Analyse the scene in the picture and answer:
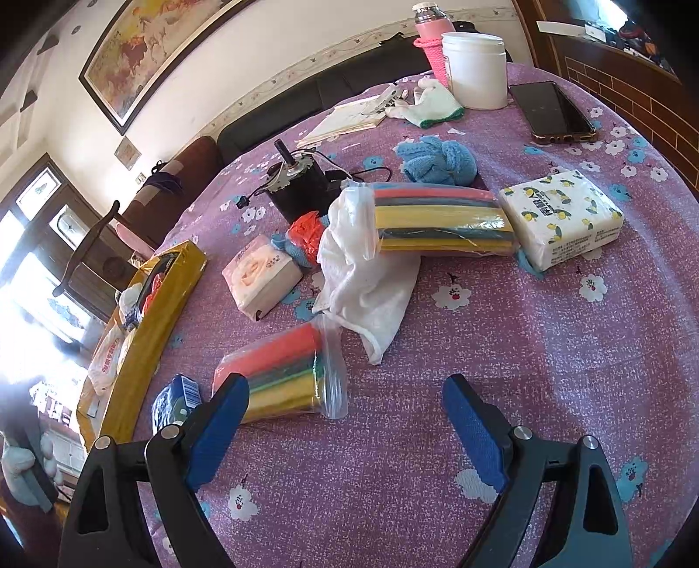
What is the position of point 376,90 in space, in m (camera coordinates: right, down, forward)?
(0.071, -0.482, 0.469)

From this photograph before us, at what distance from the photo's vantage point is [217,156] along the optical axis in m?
1.558

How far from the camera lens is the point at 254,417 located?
5.60 inches

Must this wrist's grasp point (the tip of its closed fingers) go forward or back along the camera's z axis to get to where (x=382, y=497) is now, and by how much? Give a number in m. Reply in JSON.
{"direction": "back", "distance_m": 0.031}

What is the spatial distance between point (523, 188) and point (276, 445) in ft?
0.700

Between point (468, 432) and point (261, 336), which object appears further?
point (261, 336)

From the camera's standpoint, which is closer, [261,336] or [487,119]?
[261,336]

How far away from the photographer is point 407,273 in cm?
15.4

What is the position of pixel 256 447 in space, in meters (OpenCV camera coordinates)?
(-0.054, 0.089, 0.141)

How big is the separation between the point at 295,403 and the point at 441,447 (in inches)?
3.01

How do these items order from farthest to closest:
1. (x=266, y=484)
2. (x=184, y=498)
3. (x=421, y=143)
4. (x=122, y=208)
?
1. (x=122, y=208)
2. (x=421, y=143)
3. (x=266, y=484)
4. (x=184, y=498)

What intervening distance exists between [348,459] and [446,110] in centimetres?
34.9

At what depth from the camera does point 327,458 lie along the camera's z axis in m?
0.120

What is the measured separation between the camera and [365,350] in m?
0.147

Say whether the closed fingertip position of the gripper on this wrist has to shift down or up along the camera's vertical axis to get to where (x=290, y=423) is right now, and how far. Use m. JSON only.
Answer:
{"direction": "down", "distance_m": 0.034}

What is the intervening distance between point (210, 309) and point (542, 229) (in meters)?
0.288

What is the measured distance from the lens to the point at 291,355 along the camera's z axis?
5.92 inches

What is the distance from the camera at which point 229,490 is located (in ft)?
0.422

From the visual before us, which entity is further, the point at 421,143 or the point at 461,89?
the point at 461,89

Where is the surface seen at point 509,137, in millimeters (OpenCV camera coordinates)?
(167, -167, 197)

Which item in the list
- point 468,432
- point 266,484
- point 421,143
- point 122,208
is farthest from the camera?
point 122,208

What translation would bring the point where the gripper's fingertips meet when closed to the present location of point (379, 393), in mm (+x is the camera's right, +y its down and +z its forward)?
(16, 10, 1)

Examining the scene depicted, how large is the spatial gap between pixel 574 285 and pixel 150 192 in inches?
68.52

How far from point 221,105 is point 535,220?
2082 mm

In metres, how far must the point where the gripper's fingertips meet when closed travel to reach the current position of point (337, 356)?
0.020

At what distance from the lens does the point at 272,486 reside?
12.1cm

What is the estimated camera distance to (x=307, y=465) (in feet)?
0.401
